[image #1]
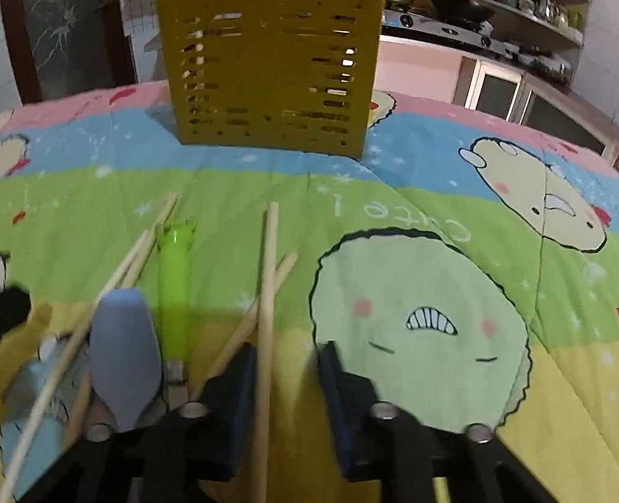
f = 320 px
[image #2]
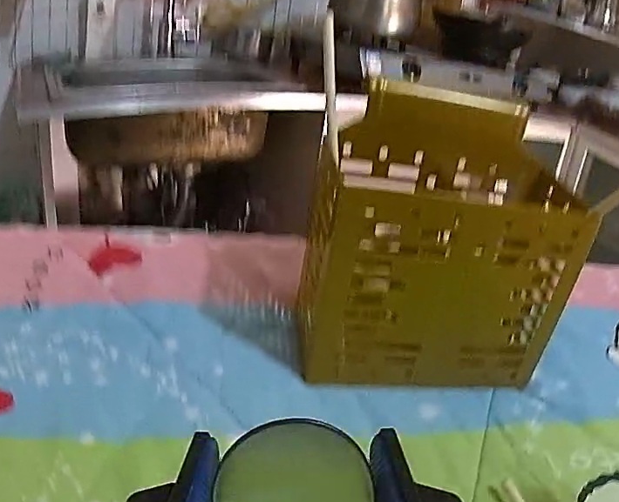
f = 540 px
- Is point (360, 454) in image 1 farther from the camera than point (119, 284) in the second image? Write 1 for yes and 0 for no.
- 0
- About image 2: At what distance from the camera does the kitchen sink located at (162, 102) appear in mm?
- 910 millimetres
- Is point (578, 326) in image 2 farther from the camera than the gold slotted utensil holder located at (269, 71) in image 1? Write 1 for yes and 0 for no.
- 1
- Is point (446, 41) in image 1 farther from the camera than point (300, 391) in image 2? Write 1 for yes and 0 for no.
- 1
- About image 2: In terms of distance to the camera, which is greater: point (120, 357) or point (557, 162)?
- point (557, 162)
